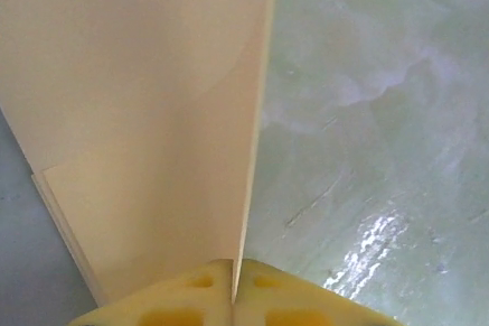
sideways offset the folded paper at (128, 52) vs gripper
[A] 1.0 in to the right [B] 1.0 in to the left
B
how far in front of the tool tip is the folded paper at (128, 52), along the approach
1.1 in
